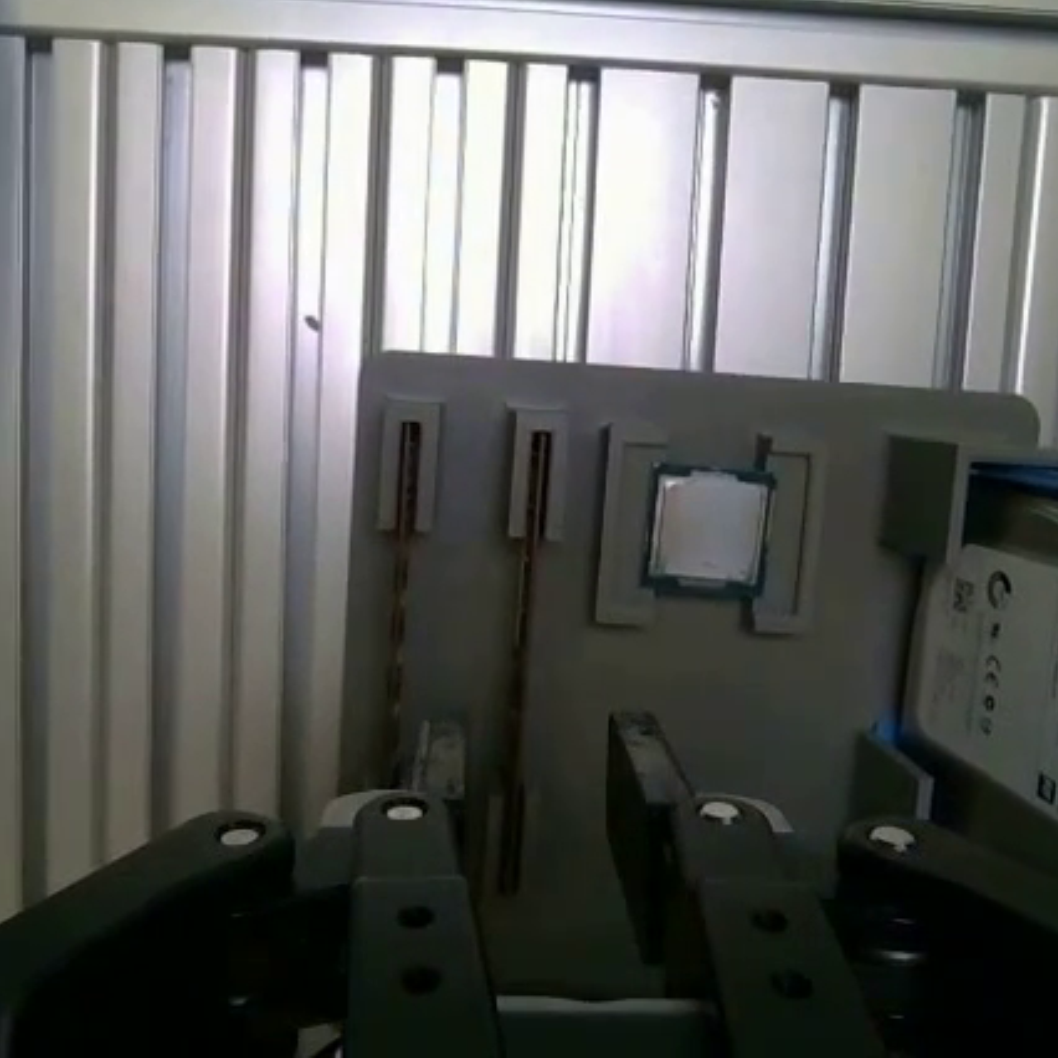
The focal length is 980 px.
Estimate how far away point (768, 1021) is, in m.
0.075
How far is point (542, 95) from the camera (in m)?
0.289
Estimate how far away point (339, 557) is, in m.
0.298
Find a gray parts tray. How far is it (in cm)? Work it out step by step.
Pixel: (761, 686)
Endpoints: (347, 664), (897, 701)
Size in the image = √((897 - 347)² + (701 - 664)²) = 551 px
True size ≈ 17.0 cm
Distance from the camera = focal length × true size / size in the image = 980 × 17.0 / 551 = 30.2 cm
